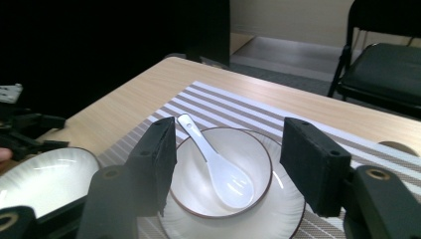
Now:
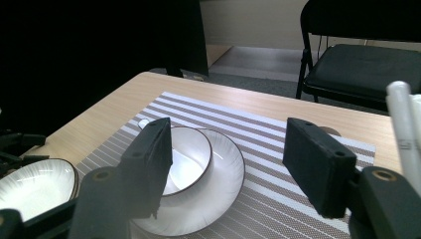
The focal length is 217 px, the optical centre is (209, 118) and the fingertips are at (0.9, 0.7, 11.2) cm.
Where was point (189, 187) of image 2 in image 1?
[247, 211]
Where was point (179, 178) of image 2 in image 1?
[224, 192]
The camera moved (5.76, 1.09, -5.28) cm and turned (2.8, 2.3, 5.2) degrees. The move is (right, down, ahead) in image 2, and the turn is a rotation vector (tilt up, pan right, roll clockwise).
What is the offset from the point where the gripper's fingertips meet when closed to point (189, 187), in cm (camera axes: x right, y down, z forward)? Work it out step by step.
Match in image 1: (247, 211)
Lens distortion: small
With the camera's turn undone = (247, 211) rotated by (-2.8, -2.3, -5.2) degrees = (248, 220)
Parallax in x = 248 − 189 = 59 px
Pixels from centre = 248 − 209 = 39 px
Depth = (focal length × move right − pixels from centre × move ahead) ÷ parallax = (217 × 5.76 − 39 × (-5.28)) ÷ 59 = (1249.92 − (-205.92)) ÷ 59 = 1455.84 ÷ 59 = 24.7 cm
Right of the camera = (x − centre x) × depth ÷ focal length = (189 − 209) × 24.7 ÷ 217 = -2.3 cm
Down from the camera = (y − centre y) × depth ÷ focal length = (187 − 118) × 24.7 ÷ 217 = 7.9 cm
Offset = (right, down, depth) − fingertips = (-2.3, 7.9, 24.7) − (0.9, 0.7, 11.2) = (-3.2, 7.2, 13.5) cm
Between the fingers? no
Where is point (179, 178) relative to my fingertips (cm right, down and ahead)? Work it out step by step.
Match in image 1: (224, 192)
Lens distortion: small
With the camera's turn undone = (224, 192) rotated by (-2.8, -2.3, -5.2) degrees = (223, 203)
Parallax in x = 223 − 179 = 44 px
Pixels from centre = 223 − 209 = 14 px
Depth = (focal length × move right − pixels from centre × move ahead) ÷ parallax = (217 × 5.76 − 14 × (-5.28)) ÷ 44 = (1249.92 − (-73.92)) ÷ 44 = 1323.84 ÷ 44 = 30.1 cm
Right of the camera ≈ -4.3 cm
Down from the camera ≈ 8.3 cm
Offset = (right, down, depth) − fingertips = (-4.3, 8.3, 30.1) − (0.9, 0.7, 11.2) = (-5.2, 7.6, 18.9) cm
Between the fingers? no
